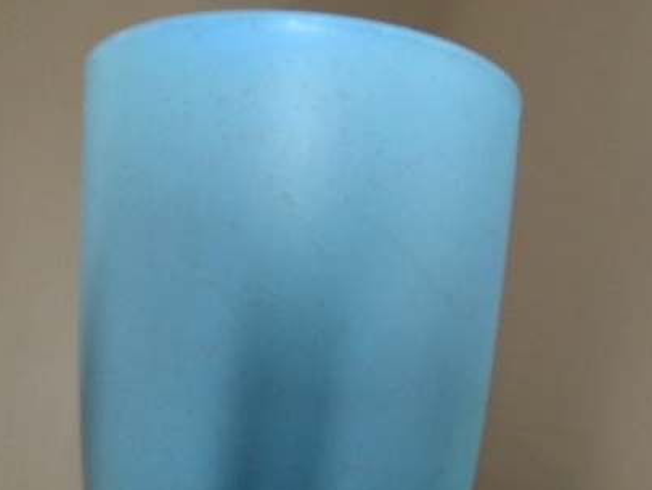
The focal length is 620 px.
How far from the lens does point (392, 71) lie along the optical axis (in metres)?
0.079

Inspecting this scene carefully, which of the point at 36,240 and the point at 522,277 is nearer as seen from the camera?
the point at 36,240

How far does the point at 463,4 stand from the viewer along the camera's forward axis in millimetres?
412

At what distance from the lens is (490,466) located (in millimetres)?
375

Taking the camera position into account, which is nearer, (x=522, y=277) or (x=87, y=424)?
(x=87, y=424)

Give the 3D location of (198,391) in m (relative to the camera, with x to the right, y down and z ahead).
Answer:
(-0.017, 0.019, 0.080)

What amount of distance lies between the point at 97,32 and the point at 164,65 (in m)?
0.312

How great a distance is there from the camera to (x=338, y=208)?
0.079m

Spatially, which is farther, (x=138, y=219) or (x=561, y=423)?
(x=561, y=423)

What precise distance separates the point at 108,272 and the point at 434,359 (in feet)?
0.153

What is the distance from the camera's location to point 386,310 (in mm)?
82

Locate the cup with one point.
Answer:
[301, 349]

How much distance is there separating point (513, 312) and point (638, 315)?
8.8 centimetres

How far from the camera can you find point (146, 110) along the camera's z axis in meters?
0.081

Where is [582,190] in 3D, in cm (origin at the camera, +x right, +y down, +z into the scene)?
(16.9, -3.6, 41.1)

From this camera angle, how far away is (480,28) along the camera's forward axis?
41.3 cm

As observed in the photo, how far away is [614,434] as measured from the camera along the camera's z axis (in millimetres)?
392
